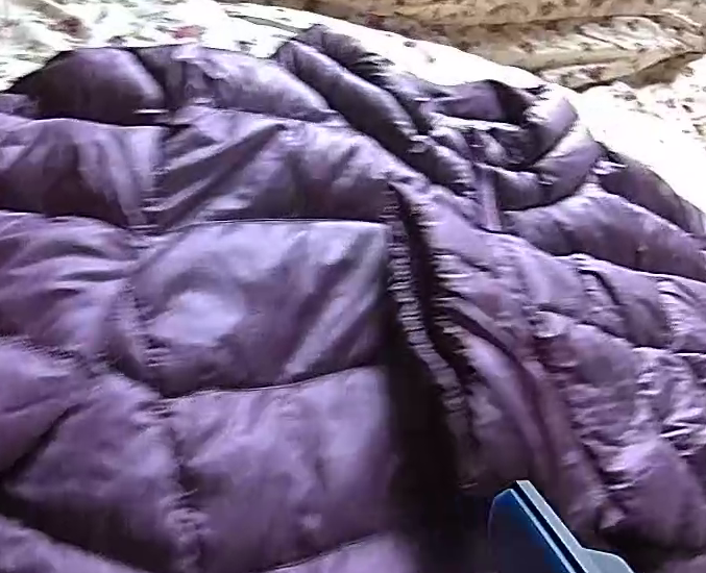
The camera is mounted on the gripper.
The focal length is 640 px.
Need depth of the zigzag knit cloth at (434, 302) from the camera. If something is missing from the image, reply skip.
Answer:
skip
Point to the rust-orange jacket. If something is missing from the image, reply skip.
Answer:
skip
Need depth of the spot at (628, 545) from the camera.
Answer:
18.9 cm
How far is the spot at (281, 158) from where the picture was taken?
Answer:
24.3 cm
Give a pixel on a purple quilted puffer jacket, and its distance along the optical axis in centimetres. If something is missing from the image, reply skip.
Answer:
(227, 290), 19.9 cm
